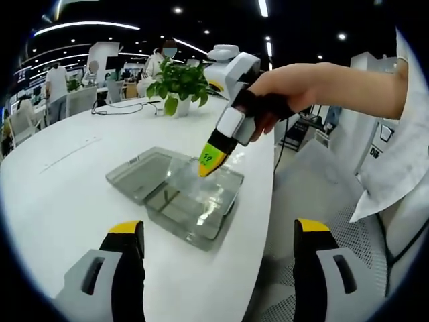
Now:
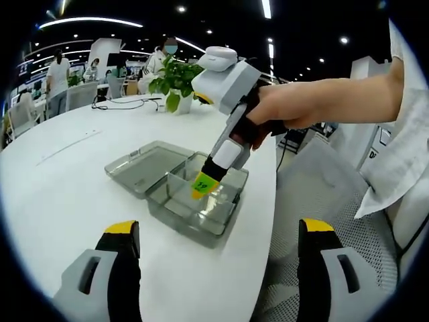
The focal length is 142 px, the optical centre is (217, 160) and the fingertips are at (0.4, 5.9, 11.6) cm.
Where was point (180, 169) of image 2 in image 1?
[178, 174]
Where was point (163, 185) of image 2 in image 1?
[161, 191]
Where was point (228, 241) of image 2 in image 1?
[223, 244]
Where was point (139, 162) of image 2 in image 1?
[138, 169]
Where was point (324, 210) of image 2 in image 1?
[320, 212]
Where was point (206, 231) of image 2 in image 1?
[200, 235]
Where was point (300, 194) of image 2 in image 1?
[296, 195]
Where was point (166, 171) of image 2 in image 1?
[164, 177]
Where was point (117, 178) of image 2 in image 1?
[117, 185]
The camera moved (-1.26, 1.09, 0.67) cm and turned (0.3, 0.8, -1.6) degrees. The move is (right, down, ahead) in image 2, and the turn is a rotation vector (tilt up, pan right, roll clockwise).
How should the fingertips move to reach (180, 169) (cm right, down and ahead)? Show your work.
Same point in image 1: (178, 174)
Lens distortion: small
Corrected for the turn = (178, 174) rotated by (-0.3, -0.8, 1.6) degrees = (175, 174)
Disparity in x = 175 - 180 = -5 px, too small to triangulate
Depth ~ 25.0 cm
Right of the camera ~ -6.7 cm
Down from the camera ~ 1.6 cm
Offset = (right, down, depth) - fingertips = (-6.7, 1.6, 25.0) - (0.4, 5.9, 11.6) = (-7.1, -4.3, 13.4) cm
Between the fingers? no
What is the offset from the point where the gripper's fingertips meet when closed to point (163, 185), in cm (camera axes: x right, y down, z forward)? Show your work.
Same point in image 1: (161, 191)
Lens distortion: small
Corrected for the turn = (161, 191) rotated by (-0.3, -0.8, 1.6) degrees = (158, 190)
Disparity in x = 158 - 163 = -5 px, too small to triangulate
Depth ~ 20.9 cm
Right of the camera ~ -8.6 cm
Down from the camera ~ 4.0 cm
Offset = (right, down, depth) - fingertips = (-8.6, 4.0, 20.9) - (0.4, 5.9, 11.6) = (-9.0, -1.9, 9.3) cm
Between the fingers? no
